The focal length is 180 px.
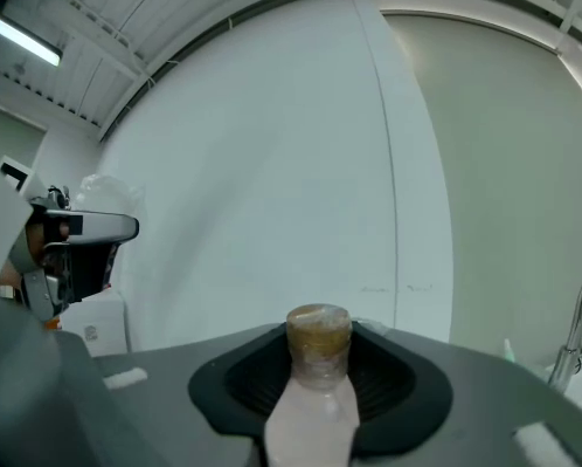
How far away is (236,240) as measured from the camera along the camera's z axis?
0.390 m

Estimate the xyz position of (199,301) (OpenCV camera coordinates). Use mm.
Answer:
(-232, 167, 414)

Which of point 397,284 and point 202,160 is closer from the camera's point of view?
point 397,284

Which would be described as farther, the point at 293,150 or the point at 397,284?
the point at 293,150

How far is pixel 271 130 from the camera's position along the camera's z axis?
16.10 inches

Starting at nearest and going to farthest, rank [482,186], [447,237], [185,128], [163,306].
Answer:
[447,237] < [482,186] < [163,306] < [185,128]

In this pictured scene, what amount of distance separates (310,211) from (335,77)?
378 millimetres

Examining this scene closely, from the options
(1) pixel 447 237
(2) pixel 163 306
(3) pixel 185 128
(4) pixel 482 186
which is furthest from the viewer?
(3) pixel 185 128

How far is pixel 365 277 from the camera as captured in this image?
26.8 cm

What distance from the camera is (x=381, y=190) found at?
278mm

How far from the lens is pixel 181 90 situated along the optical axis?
796 mm

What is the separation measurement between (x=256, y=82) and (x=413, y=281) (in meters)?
0.715

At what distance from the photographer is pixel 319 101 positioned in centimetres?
36.9

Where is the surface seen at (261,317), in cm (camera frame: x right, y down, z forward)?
(-6.2, 16.5, 33.4)

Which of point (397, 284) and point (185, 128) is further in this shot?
point (185, 128)

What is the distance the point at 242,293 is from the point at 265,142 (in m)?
0.351

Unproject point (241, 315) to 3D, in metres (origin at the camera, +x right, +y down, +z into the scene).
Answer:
(-0.107, 0.170, 0.354)

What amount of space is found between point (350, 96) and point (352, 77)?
3.08 inches

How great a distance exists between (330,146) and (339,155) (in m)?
0.030

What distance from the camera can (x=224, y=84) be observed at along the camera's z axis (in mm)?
579

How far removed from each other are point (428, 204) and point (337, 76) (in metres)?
0.407

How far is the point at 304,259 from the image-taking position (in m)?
0.318

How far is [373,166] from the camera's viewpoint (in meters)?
0.291
